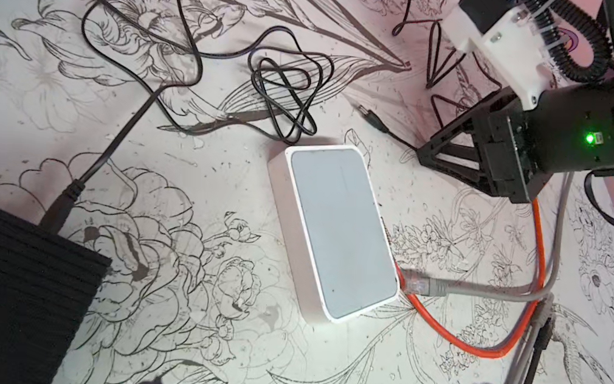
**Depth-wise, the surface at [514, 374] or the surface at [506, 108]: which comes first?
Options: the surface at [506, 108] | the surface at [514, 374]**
the surface at [506, 108]

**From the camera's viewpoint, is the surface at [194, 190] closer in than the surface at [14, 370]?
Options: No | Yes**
No

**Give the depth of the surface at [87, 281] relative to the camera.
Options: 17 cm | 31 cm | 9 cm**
17 cm

